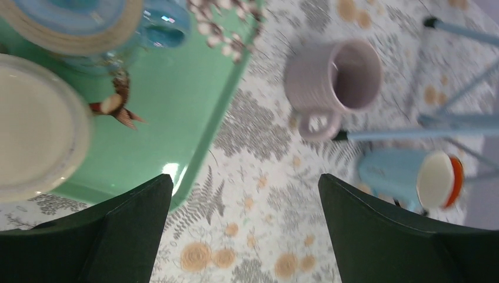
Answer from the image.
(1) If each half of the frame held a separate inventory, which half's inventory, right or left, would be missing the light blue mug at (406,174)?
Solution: Left
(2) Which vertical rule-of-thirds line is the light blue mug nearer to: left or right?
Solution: Right
